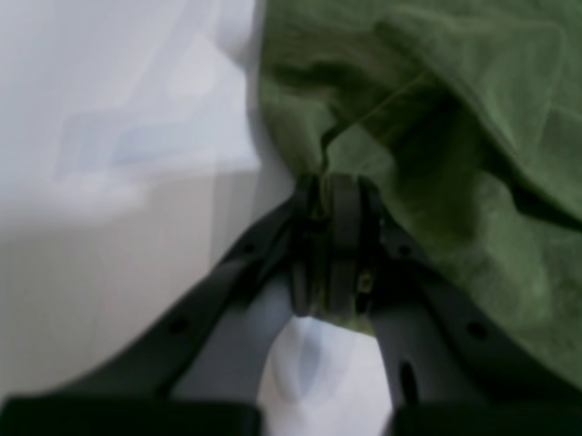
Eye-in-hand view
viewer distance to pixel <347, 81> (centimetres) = 12.7
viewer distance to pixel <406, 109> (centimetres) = 12.4
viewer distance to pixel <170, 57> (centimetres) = 13.2
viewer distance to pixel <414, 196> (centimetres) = 12.4
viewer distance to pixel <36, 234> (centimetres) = 11.4
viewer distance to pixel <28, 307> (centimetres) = 10.8
